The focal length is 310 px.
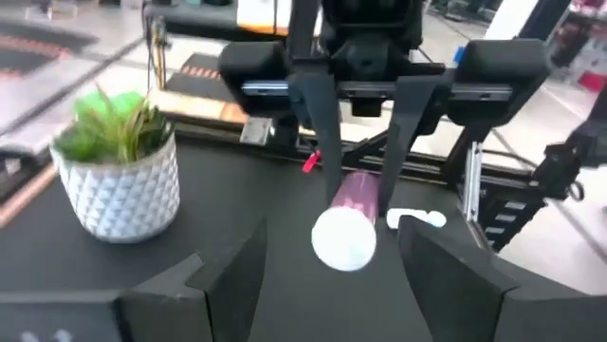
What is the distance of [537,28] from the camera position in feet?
1.516

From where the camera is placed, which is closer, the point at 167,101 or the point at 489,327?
the point at 489,327

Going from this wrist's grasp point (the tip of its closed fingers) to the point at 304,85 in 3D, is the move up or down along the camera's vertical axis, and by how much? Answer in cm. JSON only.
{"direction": "up", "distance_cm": 6.9}

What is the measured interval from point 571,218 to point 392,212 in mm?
2201

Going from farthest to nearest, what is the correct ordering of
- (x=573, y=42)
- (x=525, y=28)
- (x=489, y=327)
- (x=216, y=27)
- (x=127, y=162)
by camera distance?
(x=573, y=42) → (x=216, y=27) → (x=525, y=28) → (x=127, y=162) → (x=489, y=327)

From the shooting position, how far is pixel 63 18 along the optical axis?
9.839ft

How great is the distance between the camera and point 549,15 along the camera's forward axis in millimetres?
448

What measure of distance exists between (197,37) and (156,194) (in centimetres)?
56.4

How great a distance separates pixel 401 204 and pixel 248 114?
1.348ft

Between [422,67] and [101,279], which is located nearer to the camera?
[422,67]

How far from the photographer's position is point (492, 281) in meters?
0.061

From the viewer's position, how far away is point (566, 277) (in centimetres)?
159.5

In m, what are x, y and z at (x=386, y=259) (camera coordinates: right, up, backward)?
(0.121, -0.129, -0.462)

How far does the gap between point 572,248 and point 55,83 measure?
3.513m

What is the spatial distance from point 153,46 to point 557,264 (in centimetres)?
214.7

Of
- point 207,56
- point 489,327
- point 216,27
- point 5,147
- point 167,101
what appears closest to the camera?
point 489,327

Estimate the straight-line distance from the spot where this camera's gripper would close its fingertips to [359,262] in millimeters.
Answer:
22

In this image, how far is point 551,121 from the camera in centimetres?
313.7

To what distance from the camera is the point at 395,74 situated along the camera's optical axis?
185 millimetres

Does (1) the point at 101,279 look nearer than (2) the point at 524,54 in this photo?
No

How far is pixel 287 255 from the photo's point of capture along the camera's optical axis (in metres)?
0.434

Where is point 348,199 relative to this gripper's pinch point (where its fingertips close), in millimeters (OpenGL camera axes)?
(10, 7, -36)

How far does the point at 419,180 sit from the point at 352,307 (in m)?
0.343

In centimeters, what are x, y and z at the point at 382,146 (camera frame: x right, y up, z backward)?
(15.1, 5.4, -61.0)

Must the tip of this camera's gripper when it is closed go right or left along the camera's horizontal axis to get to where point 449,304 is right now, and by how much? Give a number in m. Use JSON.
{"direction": "right", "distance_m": 0.025}

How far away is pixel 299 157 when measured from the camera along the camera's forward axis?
610 millimetres

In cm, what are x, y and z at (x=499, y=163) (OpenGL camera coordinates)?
(45.7, 2.4, -72.1)
